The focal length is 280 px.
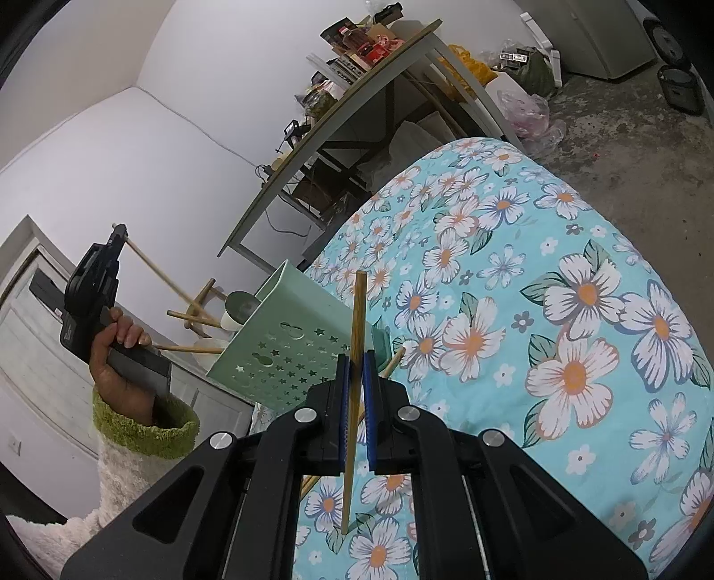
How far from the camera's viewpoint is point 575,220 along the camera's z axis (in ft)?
0.586

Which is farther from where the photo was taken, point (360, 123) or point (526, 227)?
point (360, 123)

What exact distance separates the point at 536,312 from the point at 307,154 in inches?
31.27

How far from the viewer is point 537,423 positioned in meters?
0.130

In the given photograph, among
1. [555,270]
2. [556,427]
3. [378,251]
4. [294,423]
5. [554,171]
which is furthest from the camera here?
[554,171]

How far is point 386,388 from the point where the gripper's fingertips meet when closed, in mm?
36

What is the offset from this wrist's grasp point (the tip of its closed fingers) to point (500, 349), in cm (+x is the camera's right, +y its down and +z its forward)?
(11.0, 0.5, 5.6)

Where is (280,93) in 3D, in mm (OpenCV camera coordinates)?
(-561, -1549, 1645)

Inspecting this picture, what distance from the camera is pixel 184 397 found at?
1373 millimetres

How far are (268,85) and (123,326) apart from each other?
7.220 feet

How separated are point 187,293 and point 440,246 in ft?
5.055

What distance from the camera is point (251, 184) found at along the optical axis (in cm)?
209.5

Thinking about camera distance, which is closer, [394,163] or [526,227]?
[526,227]

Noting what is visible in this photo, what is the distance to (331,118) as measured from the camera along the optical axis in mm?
656

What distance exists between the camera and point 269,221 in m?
2.061

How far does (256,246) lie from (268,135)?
3.175 feet

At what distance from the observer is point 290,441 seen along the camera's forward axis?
6.7 cm

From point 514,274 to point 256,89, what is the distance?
91.40 inches

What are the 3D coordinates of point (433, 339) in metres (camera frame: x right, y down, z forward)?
(0.075, 0.042, 0.249)

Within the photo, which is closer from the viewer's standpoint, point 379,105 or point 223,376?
point 223,376

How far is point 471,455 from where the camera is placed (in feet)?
0.211

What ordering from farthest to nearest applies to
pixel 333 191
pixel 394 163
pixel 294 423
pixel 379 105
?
pixel 333 191 > pixel 379 105 > pixel 394 163 > pixel 294 423

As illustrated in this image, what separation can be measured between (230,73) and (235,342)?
7.813 ft

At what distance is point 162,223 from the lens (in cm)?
141.8

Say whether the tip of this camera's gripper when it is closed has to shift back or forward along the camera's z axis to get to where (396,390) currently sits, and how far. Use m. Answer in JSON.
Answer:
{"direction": "back", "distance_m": 0.035}

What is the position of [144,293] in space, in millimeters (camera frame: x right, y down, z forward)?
(-1165, -5, 1208)

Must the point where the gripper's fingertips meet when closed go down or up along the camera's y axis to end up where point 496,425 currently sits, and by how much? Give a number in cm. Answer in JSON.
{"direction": "down", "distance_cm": 5.2}
